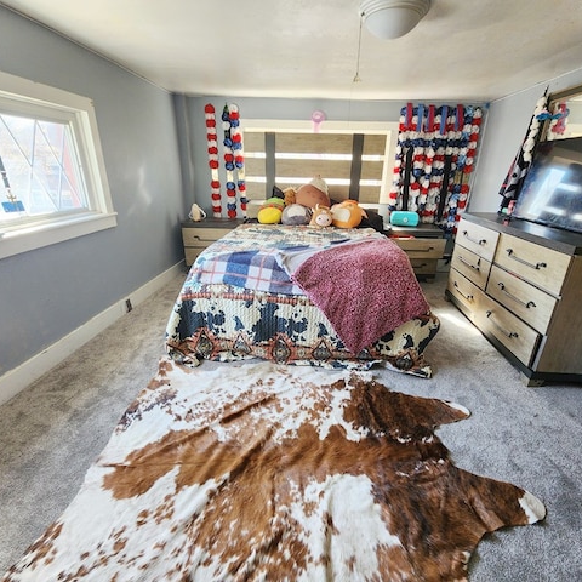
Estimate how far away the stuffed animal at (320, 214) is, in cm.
348.2
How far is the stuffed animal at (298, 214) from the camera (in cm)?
359.0
